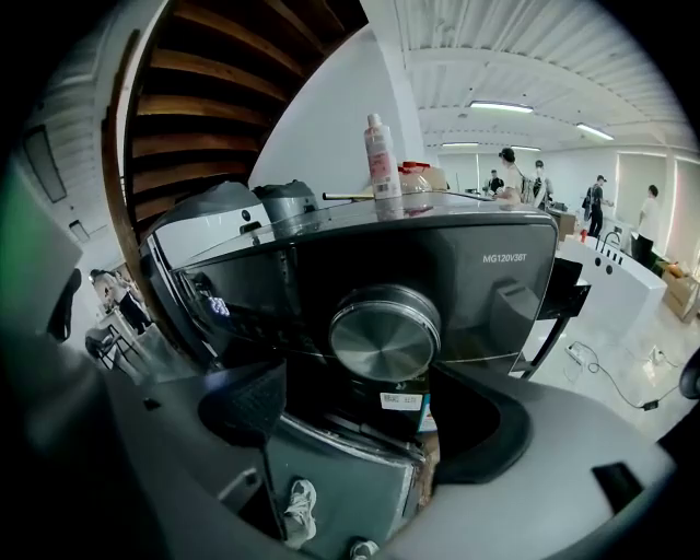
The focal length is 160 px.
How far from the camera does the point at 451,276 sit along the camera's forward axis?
0.074 metres

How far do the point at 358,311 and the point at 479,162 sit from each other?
6.542 m

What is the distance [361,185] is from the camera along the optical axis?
136.5 centimetres

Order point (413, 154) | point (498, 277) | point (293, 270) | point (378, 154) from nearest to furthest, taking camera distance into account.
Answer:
1. point (498, 277)
2. point (293, 270)
3. point (378, 154)
4. point (413, 154)

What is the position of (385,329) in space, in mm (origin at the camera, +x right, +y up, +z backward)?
(17, -24, -80)

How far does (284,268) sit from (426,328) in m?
0.089

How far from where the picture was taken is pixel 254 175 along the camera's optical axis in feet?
4.933

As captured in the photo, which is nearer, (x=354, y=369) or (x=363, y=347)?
(x=363, y=347)

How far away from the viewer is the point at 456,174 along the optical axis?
14.333 ft

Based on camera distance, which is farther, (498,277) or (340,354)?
(340,354)

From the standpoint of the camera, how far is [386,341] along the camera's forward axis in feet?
0.273

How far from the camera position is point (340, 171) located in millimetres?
1337

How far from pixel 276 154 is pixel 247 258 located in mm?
1905

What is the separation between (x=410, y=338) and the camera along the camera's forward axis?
78mm

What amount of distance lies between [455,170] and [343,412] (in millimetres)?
6587

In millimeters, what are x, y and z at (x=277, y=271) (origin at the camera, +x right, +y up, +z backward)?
(-53, 7, -112)

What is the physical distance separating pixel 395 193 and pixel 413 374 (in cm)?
39.2

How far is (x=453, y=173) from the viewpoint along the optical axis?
4383 mm

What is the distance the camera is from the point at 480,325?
0.078 metres

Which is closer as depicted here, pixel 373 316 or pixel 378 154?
pixel 373 316

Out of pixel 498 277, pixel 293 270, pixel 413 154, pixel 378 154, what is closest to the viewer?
pixel 498 277

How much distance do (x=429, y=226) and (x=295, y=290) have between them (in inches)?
3.46

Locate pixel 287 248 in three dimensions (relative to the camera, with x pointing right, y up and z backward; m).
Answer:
(-0.045, 0.023, -0.109)
